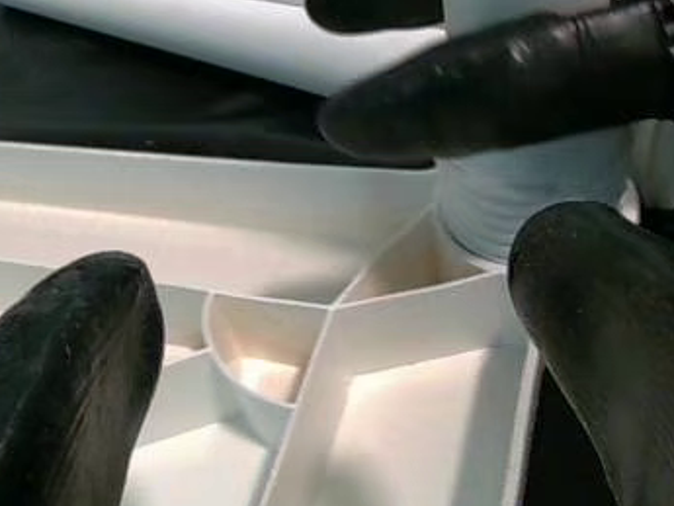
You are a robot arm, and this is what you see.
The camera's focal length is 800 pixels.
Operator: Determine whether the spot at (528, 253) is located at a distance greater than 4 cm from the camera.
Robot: Yes
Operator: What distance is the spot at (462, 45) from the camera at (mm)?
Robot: Roughly 160 mm
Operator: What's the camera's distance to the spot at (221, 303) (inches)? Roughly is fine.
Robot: Roughly 9 in
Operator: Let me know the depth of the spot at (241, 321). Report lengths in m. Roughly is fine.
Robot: Roughly 0.23 m
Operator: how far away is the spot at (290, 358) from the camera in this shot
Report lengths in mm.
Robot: Roughly 224 mm
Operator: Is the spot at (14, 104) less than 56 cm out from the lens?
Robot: Yes
